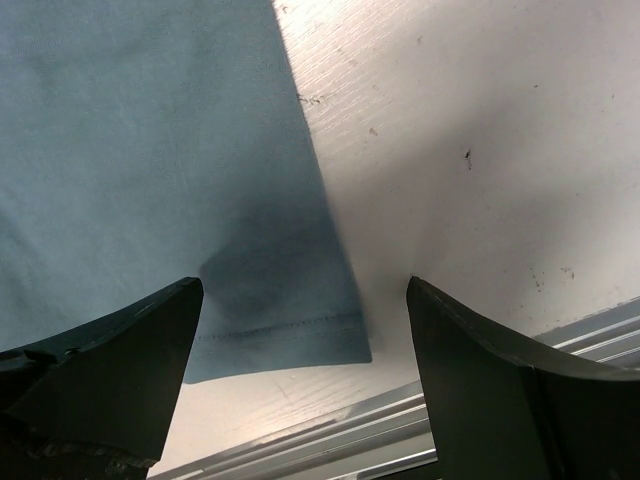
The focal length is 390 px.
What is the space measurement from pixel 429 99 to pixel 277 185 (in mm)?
55

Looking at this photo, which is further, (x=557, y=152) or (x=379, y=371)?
(x=379, y=371)

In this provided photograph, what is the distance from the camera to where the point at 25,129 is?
5.09 inches

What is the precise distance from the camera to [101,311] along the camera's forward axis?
170 millimetres

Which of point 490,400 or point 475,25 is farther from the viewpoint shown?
point 475,25

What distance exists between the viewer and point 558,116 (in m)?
0.12

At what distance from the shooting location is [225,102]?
120 millimetres

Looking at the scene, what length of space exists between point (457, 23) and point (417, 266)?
7.9 cm

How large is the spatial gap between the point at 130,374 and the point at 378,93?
4.02 inches

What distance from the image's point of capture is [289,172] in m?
0.13

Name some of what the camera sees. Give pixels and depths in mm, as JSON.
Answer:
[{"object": "ribbed metal rail", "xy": [398, 424], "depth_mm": 194}]

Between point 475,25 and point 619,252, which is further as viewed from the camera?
point 619,252

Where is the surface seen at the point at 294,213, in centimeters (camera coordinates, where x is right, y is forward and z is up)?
(-0.9, 13.8, 1.1)

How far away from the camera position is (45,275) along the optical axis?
0.529 feet

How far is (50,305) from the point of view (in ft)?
0.56

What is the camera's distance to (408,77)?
0.11 metres

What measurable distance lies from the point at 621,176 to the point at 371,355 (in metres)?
0.11

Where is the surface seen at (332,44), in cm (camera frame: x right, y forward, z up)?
(0.3, 11.0, 5.7)
